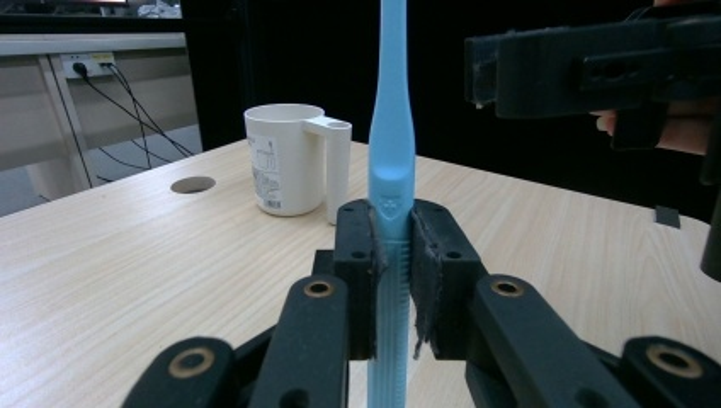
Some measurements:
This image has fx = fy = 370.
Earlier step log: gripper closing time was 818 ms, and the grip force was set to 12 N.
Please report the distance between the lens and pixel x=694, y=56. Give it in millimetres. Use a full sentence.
Seen from the camera, pixel x=694, y=56 lies at a depth of 94 mm.

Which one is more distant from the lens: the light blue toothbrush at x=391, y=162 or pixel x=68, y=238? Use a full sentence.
From the camera's viewpoint, the farther of the light blue toothbrush at x=391, y=162 and pixel x=68, y=238 is pixel x=68, y=238.

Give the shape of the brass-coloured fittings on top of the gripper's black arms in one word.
Round

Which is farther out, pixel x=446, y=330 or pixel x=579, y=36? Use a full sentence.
Between pixel x=446, y=330 and pixel x=579, y=36, the greater distance from the camera belongs to pixel x=579, y=36.

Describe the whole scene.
A black gripper holds a light blue toothbrush upright in front of a light wood-grain table. A white cup with a handle stands on the table, and another black gripper reaches in from the upper right. Cables and a power outlet are visible in the background on the left.

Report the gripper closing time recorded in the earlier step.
The gripper closing time was 818 ms.

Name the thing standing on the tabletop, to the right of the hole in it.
A white cup with a handle

